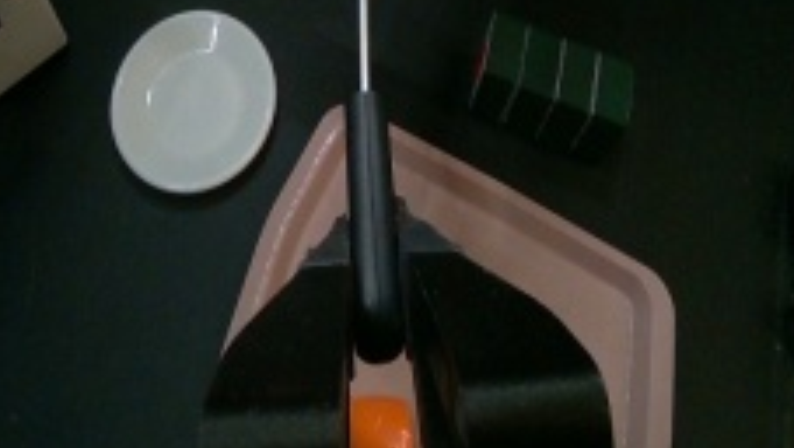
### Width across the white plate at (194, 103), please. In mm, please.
My estimate is 96 mm.

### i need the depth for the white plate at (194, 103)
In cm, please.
Roughly 33.4 cm from the viewpoint.

